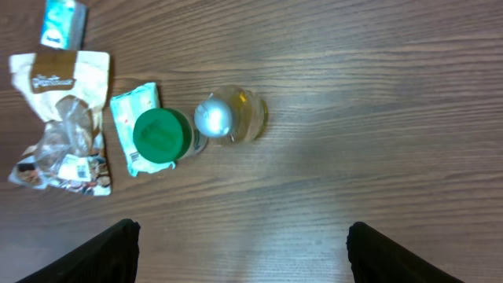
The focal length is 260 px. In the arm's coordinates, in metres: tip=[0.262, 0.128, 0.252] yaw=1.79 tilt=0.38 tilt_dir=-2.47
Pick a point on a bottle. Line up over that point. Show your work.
Bottle: pixel (231, 114)
Spot straight below the gripper: (283, 149)
Offset right in the image ≈ -0.034 m
Offset up in the image ≈ 0.045 m
Image right, in the arm's axes = (cos(yaw), sin(yaw)) = (cos(1.79), sin(1.79)) = (-0.217, 0.976)
Image up, in the arm's axes = (-sin(yaw), cos(yaw)) = (-0.976, -0.217)
Move = offset right · image right + offset up · image up = -0.034 · (-0.217, 0.976) + 0.045 · (-0.976, -0.217) = (-0.037, -0.043) m
Goal = tip + move = (0.262, 0.128) + (-0.037, -0.043) = (0.225, 0.085) m
Length of the move = √((-0.037)² + (-0.043)²) = 0.057 m
Already lined up (within 0.02 m)? 0.057 ≥ 0.02, so no
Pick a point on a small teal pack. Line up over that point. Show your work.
Small teal pack: pixel (64, 26)
Spot straight below the gripper: (283, 149)
Offset right in the image ≈ -0.323 m
Offset up in the image ≈ 0.178 m
Image right, in the arm's axes = (cos(yaw), sin(yaw)) = (cos(1.79), sin(1.79)) = (-0.217, 0.976)
Image up, in the arm's axes = (-sin(yaw), cos(yaw)) = (-0.976, -0.217)
Move = offset right · image right + offset up · image up = -0.323 · (-0.217, 0.976) + 0.178 · (-0.976, -0.217) = (-0.104, -0.354) m
Goal = tip + move = (0.262, 0.128) + (-0.104, -0.354) = (0.158, -0.226) m
Length of the move = √((-0.104)² + (-0.354)²) = 0.369 m
Already lined up (within 0.02 m)? 0.369 ≥ 0.02, so no
